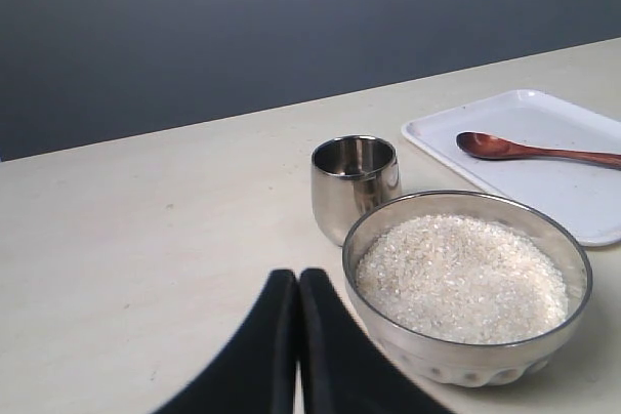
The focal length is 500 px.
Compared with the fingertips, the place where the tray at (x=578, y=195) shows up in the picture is higher.
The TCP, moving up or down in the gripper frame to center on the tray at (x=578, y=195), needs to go 112 millimeters down.
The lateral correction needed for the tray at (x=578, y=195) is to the right.
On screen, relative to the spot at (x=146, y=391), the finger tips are higher.
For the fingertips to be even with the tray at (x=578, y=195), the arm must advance 331 millimeters.
